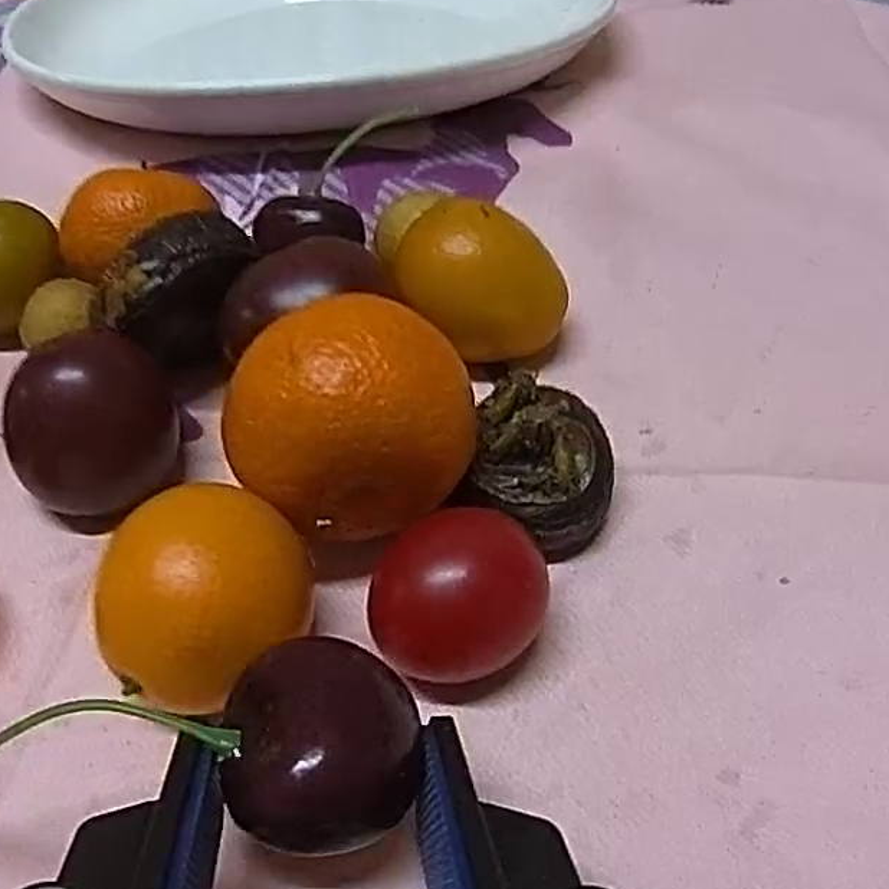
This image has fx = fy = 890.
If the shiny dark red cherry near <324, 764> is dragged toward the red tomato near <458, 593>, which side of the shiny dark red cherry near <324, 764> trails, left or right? Left
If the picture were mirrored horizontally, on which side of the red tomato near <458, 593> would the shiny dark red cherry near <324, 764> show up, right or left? Right
